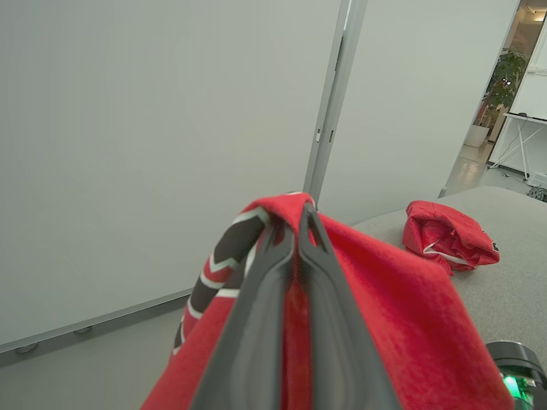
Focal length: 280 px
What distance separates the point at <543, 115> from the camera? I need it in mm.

I'd estimate 2941 mm.

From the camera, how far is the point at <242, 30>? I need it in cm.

Roughly 51.9 cm from the viewpoint.

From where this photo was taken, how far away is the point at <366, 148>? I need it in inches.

35.5 in from the camera.

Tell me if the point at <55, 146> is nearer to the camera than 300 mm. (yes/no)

No

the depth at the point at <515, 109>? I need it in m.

Depth: 3.168 m.

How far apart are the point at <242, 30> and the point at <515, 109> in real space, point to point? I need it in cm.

Roughly 414.0 cm in a straight line.

